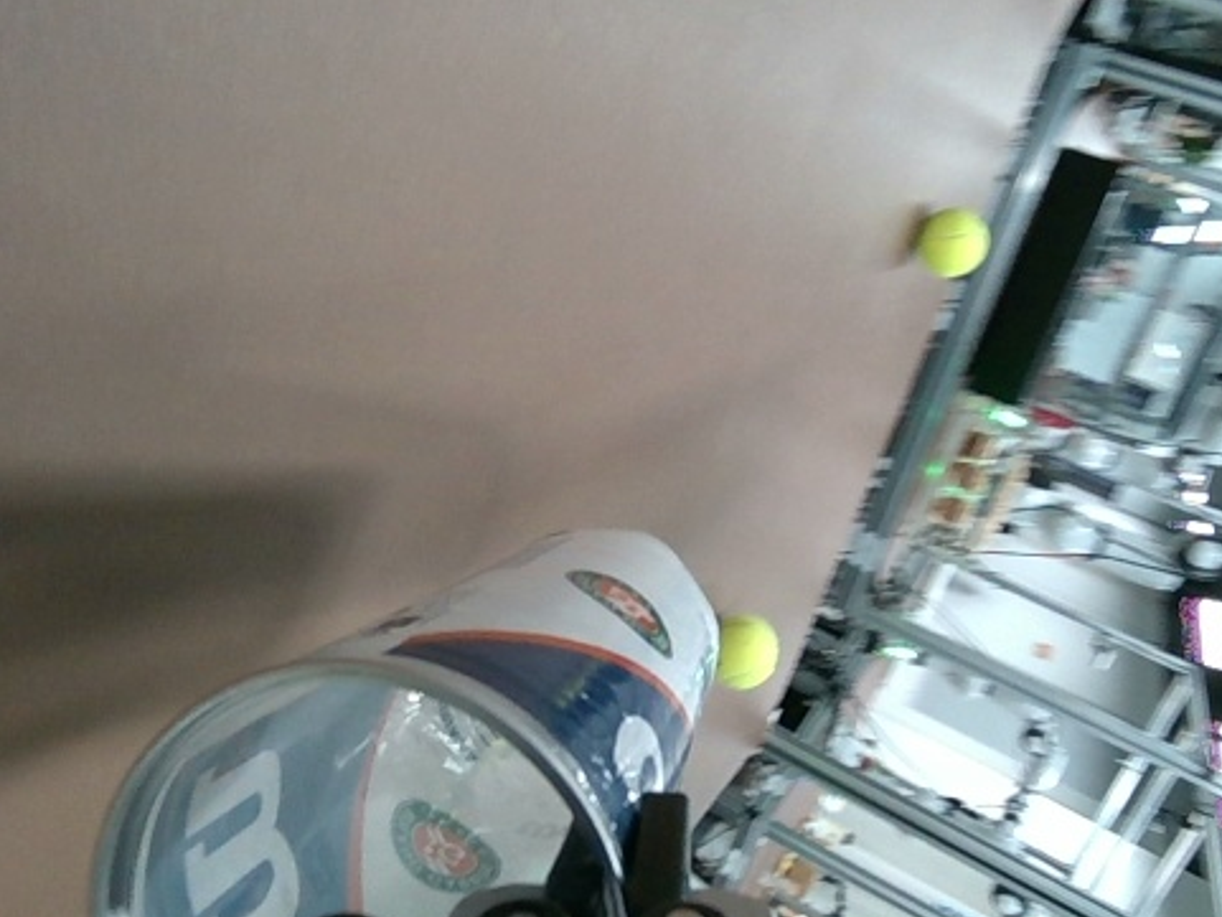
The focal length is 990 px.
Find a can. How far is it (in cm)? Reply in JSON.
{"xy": [415, 768], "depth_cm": 23.1}
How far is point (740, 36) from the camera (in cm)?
44.7
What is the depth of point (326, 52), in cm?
24.3
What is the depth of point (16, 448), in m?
0.213
